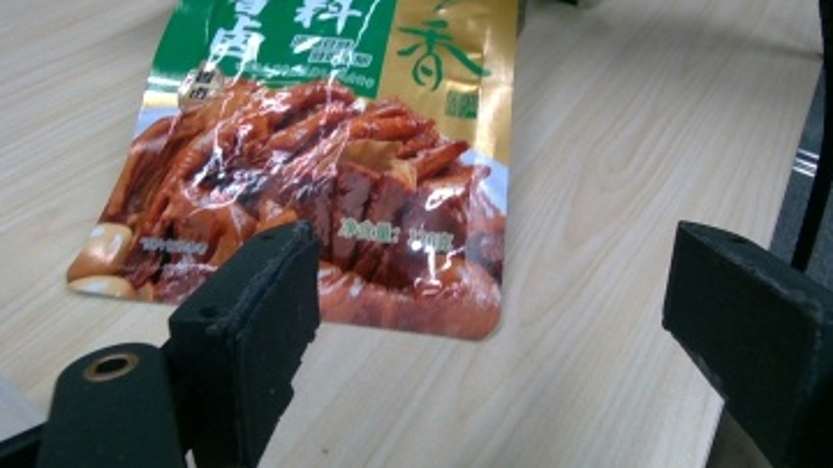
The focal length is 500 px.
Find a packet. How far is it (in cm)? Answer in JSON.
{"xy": [325, 117], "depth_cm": 20.6}
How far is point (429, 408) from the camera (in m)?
0.162
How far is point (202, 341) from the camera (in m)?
0.065
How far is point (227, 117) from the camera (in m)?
0.206
